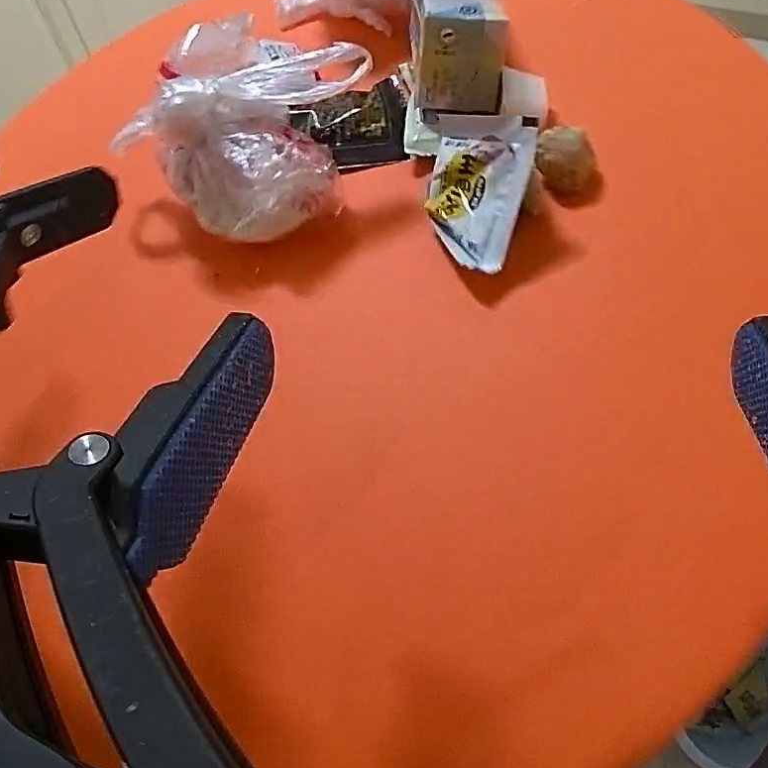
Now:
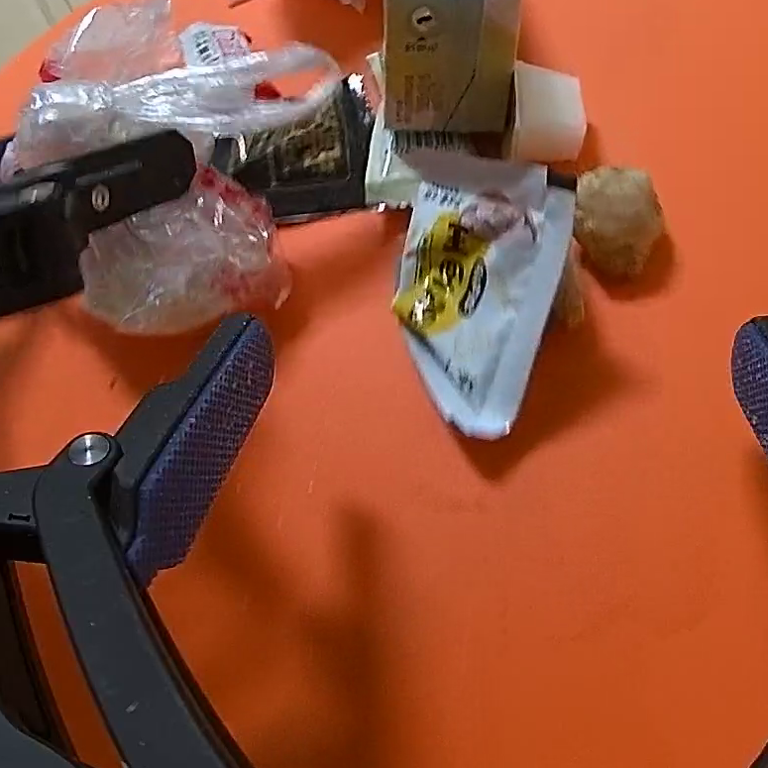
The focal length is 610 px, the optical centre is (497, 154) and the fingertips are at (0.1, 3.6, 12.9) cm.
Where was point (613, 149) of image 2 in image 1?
[566, 119]
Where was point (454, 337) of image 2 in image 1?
[464, 221]
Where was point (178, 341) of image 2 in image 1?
[266, 246]
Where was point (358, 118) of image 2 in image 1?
[397, 103]
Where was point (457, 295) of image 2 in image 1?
[467, 197]
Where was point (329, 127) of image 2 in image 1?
[377, 107]
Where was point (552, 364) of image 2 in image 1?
[525, 240]
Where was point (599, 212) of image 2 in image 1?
[553, 149]
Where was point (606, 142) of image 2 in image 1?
[562, 116]
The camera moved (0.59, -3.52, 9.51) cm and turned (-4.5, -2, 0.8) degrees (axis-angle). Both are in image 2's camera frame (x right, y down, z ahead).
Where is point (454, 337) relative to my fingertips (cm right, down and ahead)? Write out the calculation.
Same point in image 1: (464, 221)
Lens distortion: small
Without the rotation = (464, 221) rotated by (4.5, 2, -0.8) degrees = (486, 173)
Parallax in y = 173 − 337 = -164 px
Pixels from centre = 173 − 154 = 19 px
Depth = (focal length × move down − pixels from centre × move ahead) ÷ parallax = (610 × (-3.52) − 19 × 9.51) ÷ (-164) = (-2147.2 − 180.69) ÷ (-164) = -2327.89 ÷ (-164) = 14.2 cm
Right of the camera = (x − centre x) × depth ÷ focal length = (454 − 497) × 14.2 ÷ 610 = -1.0 cm
Down from the camera = (y − centre y) × depth ÷ focal length = (337 − 154) × 14.2 ÷ 610 = 4.3 cm
Offset = (right, down, depth) − fingertips = (-1.0, 4.3, 14.2) − (0.1, 3.6, 12.9) = (-1.1, 0.7, 1.3) cm
Between the fingers? maybe
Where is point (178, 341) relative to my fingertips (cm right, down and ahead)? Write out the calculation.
Same point in image 1: (266, 246)
Lens distortion: too large to triangulate
Estimated depth ≈ 15.5 cm
Right of the camera ≈ -9.3 cm
Down from the camera ≈ 5.5 cm
Offset = (right, down, depth) − fingertips = (-9.3, 5.5, 15.5) − (0.1, 3.6, 12.9) = (-9.4, 1.9, 2.6) cm
Between the fingers? no
